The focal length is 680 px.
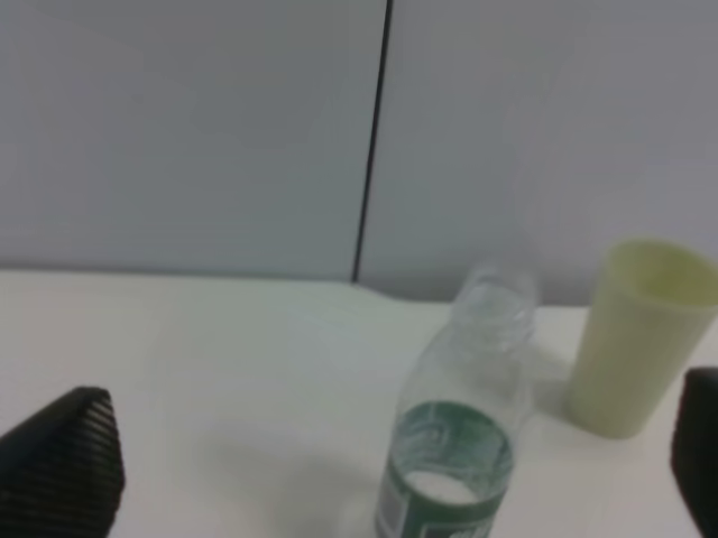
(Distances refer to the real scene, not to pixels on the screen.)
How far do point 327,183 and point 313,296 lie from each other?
0.308ft

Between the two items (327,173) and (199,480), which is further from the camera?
(327,173)

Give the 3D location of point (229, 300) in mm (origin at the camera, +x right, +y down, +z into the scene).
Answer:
(-103, 21, 515)

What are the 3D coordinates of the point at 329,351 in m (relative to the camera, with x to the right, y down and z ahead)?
(-0.025, 0.055, 0.477)

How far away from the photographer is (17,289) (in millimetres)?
490

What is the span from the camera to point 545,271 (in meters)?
0.565

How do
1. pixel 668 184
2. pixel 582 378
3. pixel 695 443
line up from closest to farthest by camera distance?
pixel 695 443 < pixel 582 378 < pixel 668 184

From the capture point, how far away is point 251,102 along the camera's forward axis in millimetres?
463

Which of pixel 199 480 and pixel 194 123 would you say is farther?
pixel 194 123

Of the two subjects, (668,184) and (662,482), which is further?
(668,184)

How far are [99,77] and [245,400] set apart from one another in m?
0.230

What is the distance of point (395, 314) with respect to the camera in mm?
534

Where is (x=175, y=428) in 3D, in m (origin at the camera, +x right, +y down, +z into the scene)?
(-0.108, 0.089, 0.391)

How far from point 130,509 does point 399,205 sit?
0.285m

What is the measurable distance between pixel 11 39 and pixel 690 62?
44.9cm

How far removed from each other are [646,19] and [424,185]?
0.184 m

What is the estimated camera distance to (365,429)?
0.413 meters

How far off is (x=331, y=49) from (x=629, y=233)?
28.1cm

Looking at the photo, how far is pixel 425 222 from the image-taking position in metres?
0.531

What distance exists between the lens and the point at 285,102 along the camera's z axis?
1.524ft

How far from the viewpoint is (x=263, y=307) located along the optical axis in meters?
0.514

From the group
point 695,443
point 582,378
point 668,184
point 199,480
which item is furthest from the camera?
point 668,184

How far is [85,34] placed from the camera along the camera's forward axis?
0.430 metres
